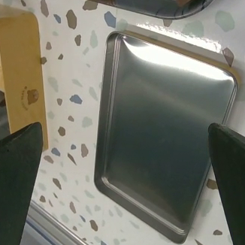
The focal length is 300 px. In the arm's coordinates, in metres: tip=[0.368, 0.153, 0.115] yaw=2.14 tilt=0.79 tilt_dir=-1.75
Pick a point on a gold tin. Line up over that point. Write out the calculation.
Gold tin: pixel (24, 59)
Where the gripper would land: (206, 77)
Offset right in the image ~ -0.199 m
Offset up in the image ~ -0.013 m (as if seen from straight overhead; perspective puts the point's pixel above the landing spot)
Image right, in the arm's axes = (cos(yaw), sin(yaw)) = (cos(2.14), sin(2.14)) = (-0.539, 0.842)
Image up, in the arm's axes = (-sin(yaw), cos(yaw)) = (-0.842, -0.539)
Move = offset right * image right + offset up * image up = -0.199 * (-0.539, 0.842) + (-0.013) * (-0.842, -0.539) = (0.118, -0.161) m
Target = tip + move = (0.368, 0.153) + (0.118, -0.161) = (0.486, -0.008) m
Length of the move = sqrt(0.118**2 + (-0.161)**2) = 0.200 m
Lined up already (within 0.02 m)? 0.200 >= 0.02, so no
